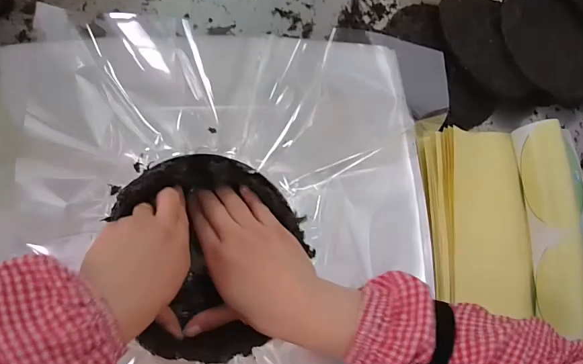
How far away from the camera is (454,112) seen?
541 millimetres

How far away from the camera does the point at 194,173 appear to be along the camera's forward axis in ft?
1.16

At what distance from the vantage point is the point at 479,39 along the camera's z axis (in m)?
0.56

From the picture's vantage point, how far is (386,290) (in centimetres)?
30.5

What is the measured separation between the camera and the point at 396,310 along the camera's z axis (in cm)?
27.9

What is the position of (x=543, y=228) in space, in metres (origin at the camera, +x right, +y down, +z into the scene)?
(0.383, 0.073, 0.540)

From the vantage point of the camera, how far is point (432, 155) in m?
0.50

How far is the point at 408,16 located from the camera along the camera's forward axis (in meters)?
0.56

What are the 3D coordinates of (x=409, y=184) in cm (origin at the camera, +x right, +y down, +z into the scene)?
(14.2, 0.4, 48.5)

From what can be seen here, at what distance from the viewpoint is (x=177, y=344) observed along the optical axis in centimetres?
31.2

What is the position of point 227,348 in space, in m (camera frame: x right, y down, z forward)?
(-0.048, 0.136, 0.315)

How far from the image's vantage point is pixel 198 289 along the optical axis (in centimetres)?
36.6
